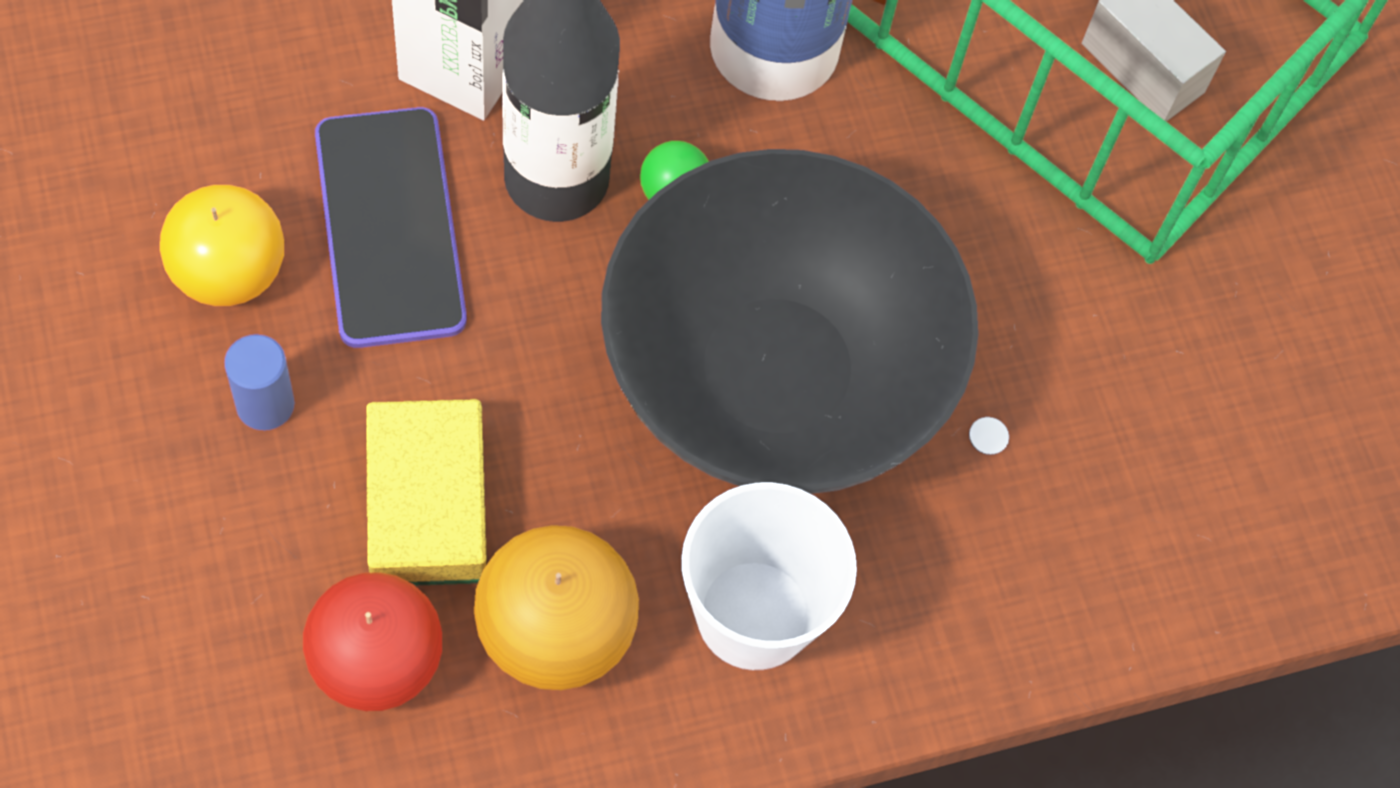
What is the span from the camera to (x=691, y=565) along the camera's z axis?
45.56 inches

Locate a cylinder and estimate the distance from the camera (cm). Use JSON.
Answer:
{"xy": [260, 382], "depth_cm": 118.9}

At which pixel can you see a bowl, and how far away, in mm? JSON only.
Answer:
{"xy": [789, 320], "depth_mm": 1284}

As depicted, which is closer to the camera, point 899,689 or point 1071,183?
point 899,689

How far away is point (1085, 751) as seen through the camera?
6.111 feet

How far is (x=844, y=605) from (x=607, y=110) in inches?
11.42

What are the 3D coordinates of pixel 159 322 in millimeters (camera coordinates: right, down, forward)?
(-293, -39, 1260)

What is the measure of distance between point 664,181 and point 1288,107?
37.4cm

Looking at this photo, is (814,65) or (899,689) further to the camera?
(814,65)

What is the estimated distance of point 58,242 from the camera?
1275mm

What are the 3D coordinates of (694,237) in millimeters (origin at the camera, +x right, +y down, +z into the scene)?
(-3, -86, 1272)

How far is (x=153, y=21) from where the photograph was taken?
133.7cm

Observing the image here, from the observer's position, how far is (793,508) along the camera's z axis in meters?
1.174

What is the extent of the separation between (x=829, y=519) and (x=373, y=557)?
0.232 meters

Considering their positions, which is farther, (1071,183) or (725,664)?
(1071,183)

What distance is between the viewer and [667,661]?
120.3 cm

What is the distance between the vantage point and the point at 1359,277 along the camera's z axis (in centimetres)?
132.6

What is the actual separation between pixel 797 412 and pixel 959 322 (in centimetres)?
10.1

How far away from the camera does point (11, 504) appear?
1212 mm
